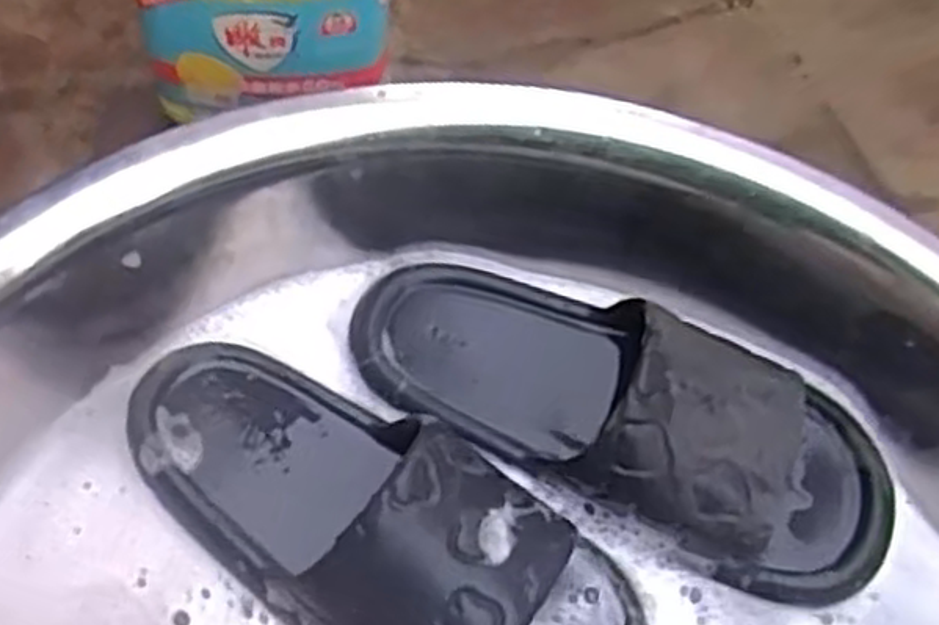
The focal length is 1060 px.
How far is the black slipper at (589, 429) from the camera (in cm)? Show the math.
Edges: (370, 285), (884, 562)
Actual size parallel to the image plane ≈ 27.7 cm
Apparent size = √((884 - 370)² + (562 - 285)²) = 584 px
Distance = focal length × actual size / apparent size = 1060 × 27.7 / 584 = 50.3 cm
